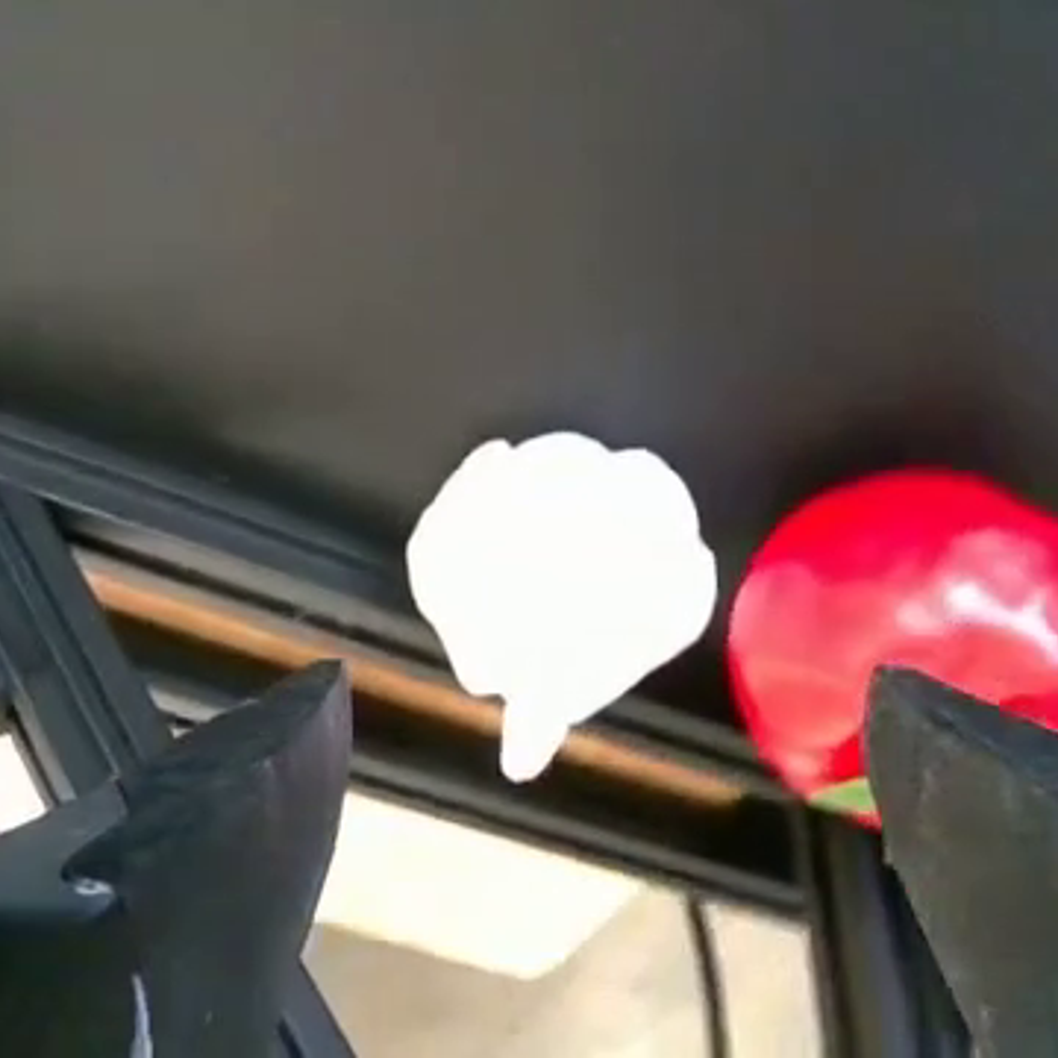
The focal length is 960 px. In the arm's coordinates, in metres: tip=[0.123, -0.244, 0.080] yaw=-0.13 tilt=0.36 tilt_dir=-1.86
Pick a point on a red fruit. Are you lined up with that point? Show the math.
Red fruit: pixel (915, 574)
Where the gripper would land: (573, 322)
Offset right in the picture ≈ 0.057 m
Offset up in the picture ≈ -0.022 m
Picture right, in the arm's axes = (cos(yaw), sin(yaw)) = (cos(-0.13), sin(-0.13)) = (0.992, -0.130)
Picture up, in the arm's axes = (-sin(yaw), cos(yaw)) = (0.130, 0.992)
Move = offset right · picture right + offset up · picture up = 0.057 · (0.992, -0.130) + (-0.022) · (0.130, 0.992) = (0.054, -0.029) m
Goal = tip + move = (0.123, -0.244) + (0.054, -0.029) = (0.177, -0.273) m
Length of the move = √(0.054² + (-0.029)²) = 0.061 m
Lined up (within 0.02 m)? 0.061 ≥ 0.02, so no
